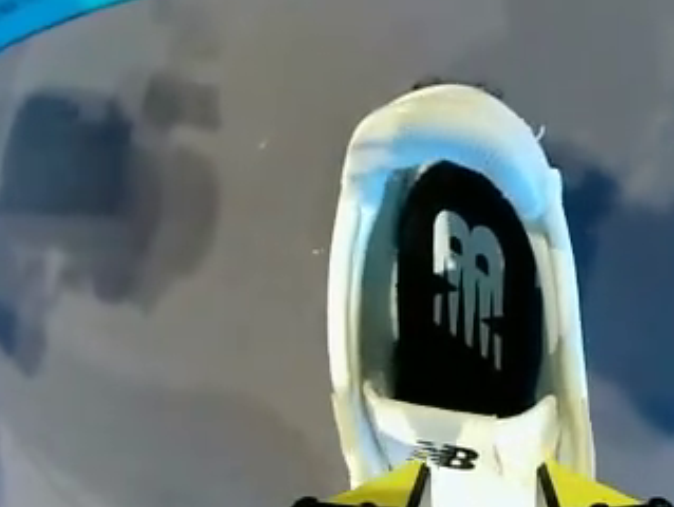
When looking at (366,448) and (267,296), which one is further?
(267,296)

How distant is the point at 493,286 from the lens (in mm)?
153

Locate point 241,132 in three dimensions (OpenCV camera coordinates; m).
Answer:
(-0.052, -0.062, 0.224)

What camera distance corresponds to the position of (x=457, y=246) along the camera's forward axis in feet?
0.53

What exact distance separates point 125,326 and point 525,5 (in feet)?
0.93

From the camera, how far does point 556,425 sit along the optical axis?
0.333 feet

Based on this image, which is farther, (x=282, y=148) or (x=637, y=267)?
(x=282, y=148)

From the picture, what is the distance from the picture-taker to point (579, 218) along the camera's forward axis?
0.598 ft

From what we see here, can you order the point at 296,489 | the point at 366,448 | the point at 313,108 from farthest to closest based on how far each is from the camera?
the point at 296,489, the point at 313,108, the point at 366,448

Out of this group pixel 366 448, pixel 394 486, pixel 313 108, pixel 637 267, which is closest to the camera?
pixel 394 486

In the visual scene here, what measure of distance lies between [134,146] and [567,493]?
0.27 m

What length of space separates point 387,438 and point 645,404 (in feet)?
0.50

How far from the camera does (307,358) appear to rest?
8.78 inches

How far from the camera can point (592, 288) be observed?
0.18 meters

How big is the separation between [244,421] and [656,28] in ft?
1.00

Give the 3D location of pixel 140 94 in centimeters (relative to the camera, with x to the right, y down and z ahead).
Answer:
(-12.7, -9.6, 24.3)

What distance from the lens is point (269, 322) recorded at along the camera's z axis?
0.23 metres

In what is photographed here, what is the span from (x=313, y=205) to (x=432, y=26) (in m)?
0.10

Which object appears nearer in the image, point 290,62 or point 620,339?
point 620,339

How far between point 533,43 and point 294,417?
22.5 cm

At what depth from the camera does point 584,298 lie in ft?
0.60

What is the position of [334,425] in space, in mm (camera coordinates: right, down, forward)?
(-5, 89, 223)

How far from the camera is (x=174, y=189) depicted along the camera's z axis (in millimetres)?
238
